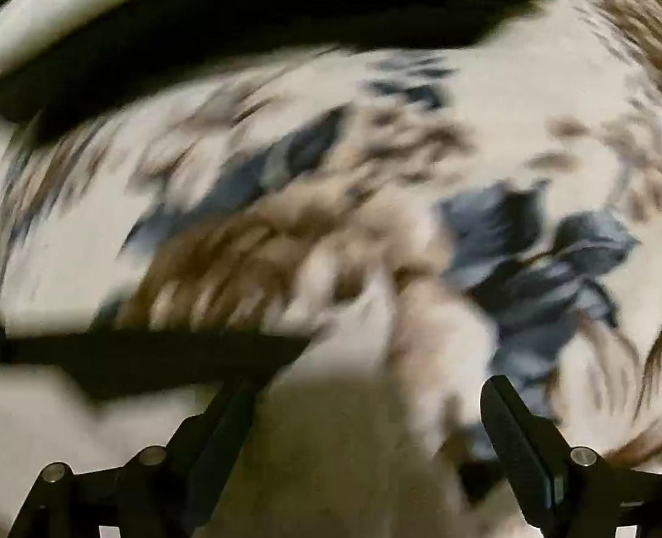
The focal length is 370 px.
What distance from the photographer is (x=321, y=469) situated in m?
0.155

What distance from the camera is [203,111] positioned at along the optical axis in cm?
25.2

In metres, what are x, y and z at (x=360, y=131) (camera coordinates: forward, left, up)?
(0.213, -0.017, 0.083)

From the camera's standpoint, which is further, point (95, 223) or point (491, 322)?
point (95, 223)

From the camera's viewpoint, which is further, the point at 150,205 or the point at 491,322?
the point at 150,205

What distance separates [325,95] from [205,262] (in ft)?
0.433

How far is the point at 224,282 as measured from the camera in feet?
0.641

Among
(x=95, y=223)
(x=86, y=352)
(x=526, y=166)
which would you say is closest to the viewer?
(x=526, y=166)

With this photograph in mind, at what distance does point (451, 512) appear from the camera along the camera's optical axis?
0.140 m

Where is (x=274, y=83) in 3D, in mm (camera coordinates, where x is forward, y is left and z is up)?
(243, 43, 133)

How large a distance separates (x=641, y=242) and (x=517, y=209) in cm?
7.6

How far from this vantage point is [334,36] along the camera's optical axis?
23.8cm

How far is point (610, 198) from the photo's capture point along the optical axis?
0.160m

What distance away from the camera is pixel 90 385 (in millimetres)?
198

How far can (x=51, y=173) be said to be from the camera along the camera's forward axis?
0.287 m

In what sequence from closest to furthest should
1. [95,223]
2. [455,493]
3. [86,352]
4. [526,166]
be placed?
[455,493] → [526,166] → [86,352] → [95,223]

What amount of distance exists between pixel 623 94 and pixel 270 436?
1.011ft

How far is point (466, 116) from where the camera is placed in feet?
0.659

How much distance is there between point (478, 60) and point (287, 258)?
0.187 m

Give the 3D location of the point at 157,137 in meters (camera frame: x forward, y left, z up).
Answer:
(0.255, 0.137, 0.103)

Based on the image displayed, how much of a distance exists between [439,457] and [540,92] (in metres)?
0.225

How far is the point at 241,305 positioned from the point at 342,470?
96 mm
